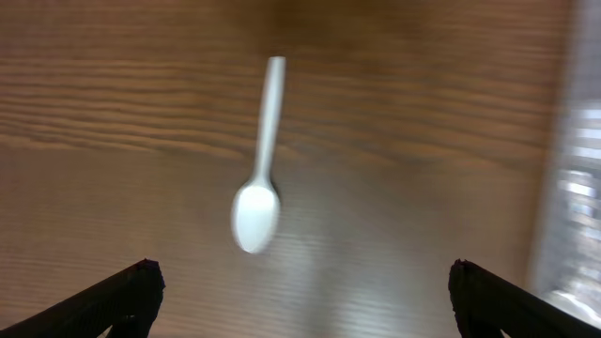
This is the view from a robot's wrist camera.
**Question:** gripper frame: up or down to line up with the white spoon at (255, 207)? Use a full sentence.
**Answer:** For pointing at the white spoon at (255, 207), the required vertical shift in the end effector's frame is down.

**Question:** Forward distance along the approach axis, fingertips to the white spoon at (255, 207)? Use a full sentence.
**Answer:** The approach depth from the fingertips to the white spoon at (255, 207) is about 15.5 cm.

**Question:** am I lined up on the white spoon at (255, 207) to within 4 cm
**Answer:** no

